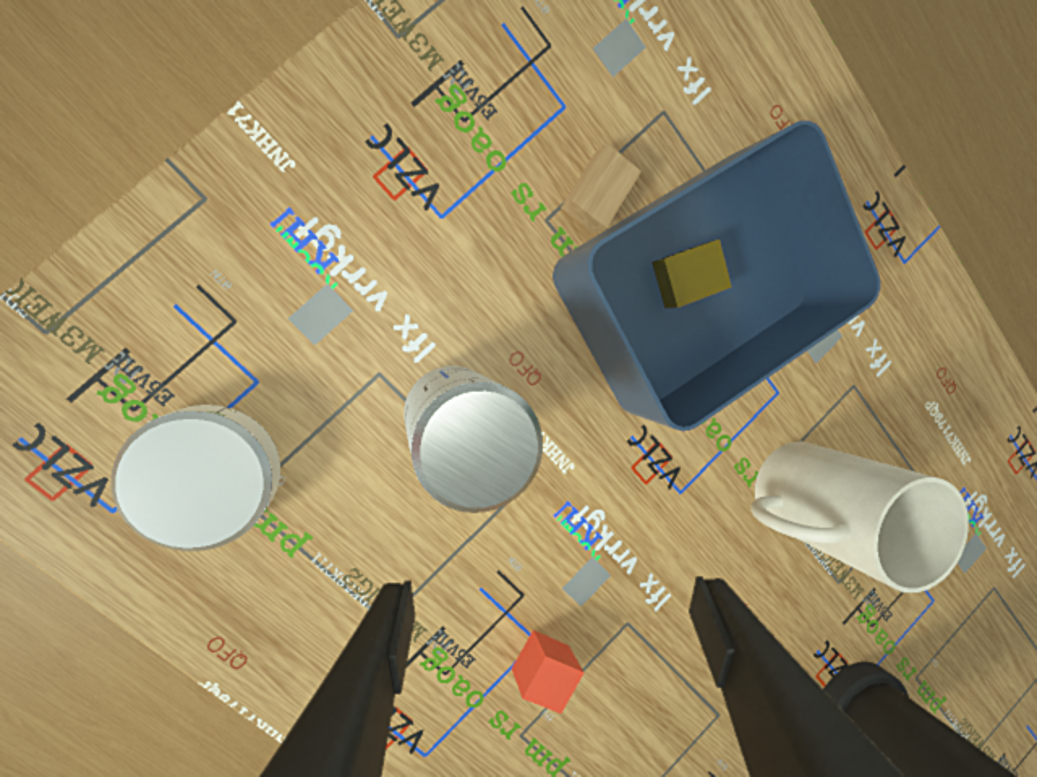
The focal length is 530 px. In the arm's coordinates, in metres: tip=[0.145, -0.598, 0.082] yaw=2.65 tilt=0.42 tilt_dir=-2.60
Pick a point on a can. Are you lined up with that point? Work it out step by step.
Can: at (472, 439)
Spot straight below the gripper: (465, 453)
Offset right in the image: about 0.003 m
Offset up in the image: about 0.007 m
Image right, in the arm's axes = (cos(yaw), sin(yaw)) = (cos(2.65), sin(2.65)) = (-0.882, 0.472)
Image up, in the arm's axes = (-sin(yaw), cos(yaw)) = (-0.472, -0.882)
Move = offset right * image right + offset up * image up = 0.003 * (-0.882, 0.472) + 0.007 * (-0.472, -0.882) = (-0.006, -0.005) m
Target = tip + move = (0.145, -0.598) + (-0.006, -0.005) = (0.139, -0.603) m
Distance to move = sqrt((-0.006)^2 + (-0.005)^2) = 0.008 m
Lined up (within 0.02 m)? 0.008 < 0.02, so yes
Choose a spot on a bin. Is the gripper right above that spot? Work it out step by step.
Bin: at (772, 267)
Spot straight below the gripper: (465, 453)
Offset right in the image: about 0.264 m
Offset up in the image: about 0.106 m
Image right, in the arm's axes = (cos(yaw), sin(yaw)) = (cos(2.65), sin(2.65)) = (-0.882, 0.472)
Image up, in the arm's axes = (-sin(yaw), cos(yaw)) = (-0.472, -0.882)
Move = offset right * image right + offset up * image up = 0.264 * (-0.882, 0.472) + 0.106 * (-0.472, -0.882) = (-0.283, 0.031) m
Target = tip + move = (0.145, -0.598) + (-0.283, 0.031) = (-0.138, -0.567) m
Distance to move = sqrt((-0.283)^2 + 0.031^2) = 0.285 m
Lined up (within 0.02 m)? 0.285 >= 0.02, so no
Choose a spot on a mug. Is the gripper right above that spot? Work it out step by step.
Mug: at (857, 512)
Spot straight below the gripper: (465, 453)
Offset right in the image: about 0.263 m
Offset up in the image: about -0.063 m
Image right, in the arm's axes = (cos(yaw), sin(yaw)) = (cos(2.65), sin(2.65)) = (-0.882, 0.472)
Image up, in the arm's axes = (-sin(yaw), cos(yaw)) = (-0.472, -0.882)
Move = offset right * image right + offset up * image up = 0.263 * (-0.882, 0.472) + (-0.063) * (-0.472, -0.882) = (-0.202, 0.180) m
Target = tip + move = (0.145, -0.598) + (-0.202, 0.180) = (-0.057, -0.418) m
Distance to move = sqrt((-0.202)^2 + 0.180^2) = 0.271 m
Lined up (within 0.02 m)? 0.271 >= 0.02, so no
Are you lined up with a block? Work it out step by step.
Block: at (601, 188)
Spot straight below the gripper: (465, 453)
Offset right in the image: about 0.110 m
Offset up in the image: about 0.154 m
Image right, in the arm's axes = (cos(yaw), sin(yaw)) = (cos(2.65), sin(2.65)) = (-0.882, 0.472)
Image up, in the arm's axes = (-sin(yaw), cos(yaw)) = (-0.472, -0.882)
Move = offset right * image right + offset up * image up = 0.110 * (-0.882, 0.472) + 0.154 * (-0.472, -0.882) = (-0.170, -0.084) m
Target = tip + move = (0.145, -0.598) + (-0.170, -0.084) = (-0.025, -0.682) m
Distance to move = sqrt((-0.170)^2 + (-0.084)^2) = 0.190 m
Lined up (within 0.02 m)? 0.190 >= 0.02, so no
